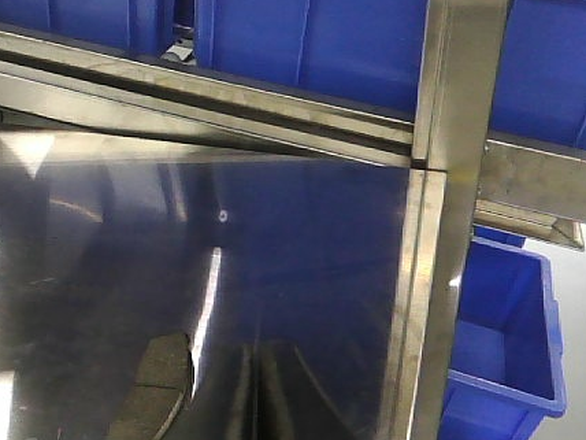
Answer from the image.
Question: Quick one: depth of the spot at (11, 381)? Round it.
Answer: Roughly 43cm.

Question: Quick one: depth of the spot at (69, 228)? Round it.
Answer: Roughly 58cm.

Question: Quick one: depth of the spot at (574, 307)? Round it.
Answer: Roughly 170cm.

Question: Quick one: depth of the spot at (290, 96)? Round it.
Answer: Roughly 71cm.

